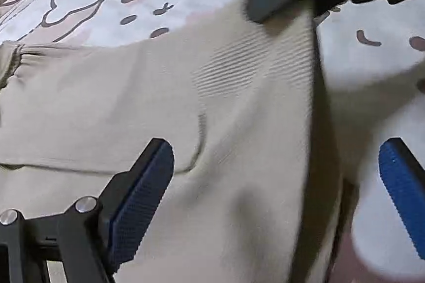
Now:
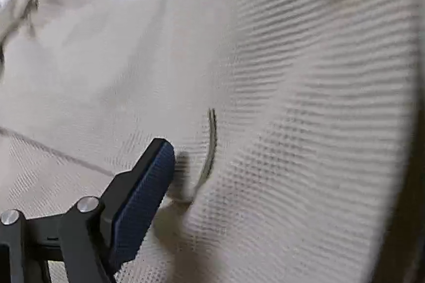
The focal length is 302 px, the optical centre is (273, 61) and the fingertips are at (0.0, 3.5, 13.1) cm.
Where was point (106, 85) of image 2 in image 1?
[102, 115]
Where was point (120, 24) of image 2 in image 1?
[105, 68]
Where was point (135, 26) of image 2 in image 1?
[120, 69]
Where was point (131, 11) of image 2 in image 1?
[114, 57]
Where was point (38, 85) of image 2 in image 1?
[38, 124]
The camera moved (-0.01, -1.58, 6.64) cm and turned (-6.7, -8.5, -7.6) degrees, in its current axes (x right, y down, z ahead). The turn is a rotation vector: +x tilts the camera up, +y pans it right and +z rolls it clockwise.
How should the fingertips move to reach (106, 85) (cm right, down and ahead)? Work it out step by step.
Match in image 1: (102, 115)
Lens distortion: too large to triangulate
Depth: about 17.1 cm
Right of the camera: about -10.7 cm
Down from the camera: about 1.5 cm
From the fingertips = (right, down, depth) - fingertips = (-10.7, 1.5, 17.1) - (0.0, 3.5, 13.1) = (-10.7, -2.0, 4.0) cm
Between the fingers? no
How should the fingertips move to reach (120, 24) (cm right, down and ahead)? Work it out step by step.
Match in image 1: (105, 68)
Lens distortion: too large to triangulate
Depth: about 21.8 cm
Right of the camera: about -12.3 cm
Down from the camera: about -3.0 cm
From the fingertips = (right, down, depth) - fingertips = (-12.3, -3.0, 21.8) - (0.0, 3.5, 13.1) = (-12.3, -6.5, 8.7) cm
Between the fingers? no
